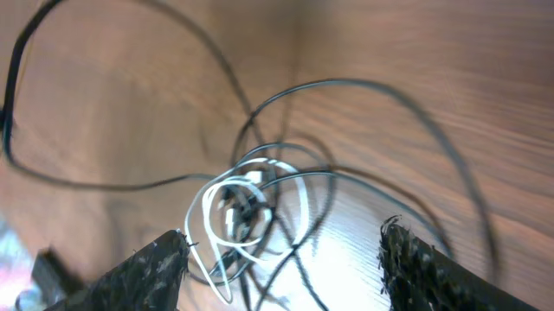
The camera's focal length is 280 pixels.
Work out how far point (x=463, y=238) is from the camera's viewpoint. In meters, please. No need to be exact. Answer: Somewhere near 0.24m.
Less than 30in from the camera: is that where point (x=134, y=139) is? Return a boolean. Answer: true
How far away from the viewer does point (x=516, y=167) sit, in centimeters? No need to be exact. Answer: Approximately 23cm.
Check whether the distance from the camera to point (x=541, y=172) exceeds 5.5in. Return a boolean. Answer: true
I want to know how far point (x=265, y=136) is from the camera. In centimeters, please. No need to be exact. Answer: 34cm.
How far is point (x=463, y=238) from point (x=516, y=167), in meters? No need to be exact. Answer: 0.07m
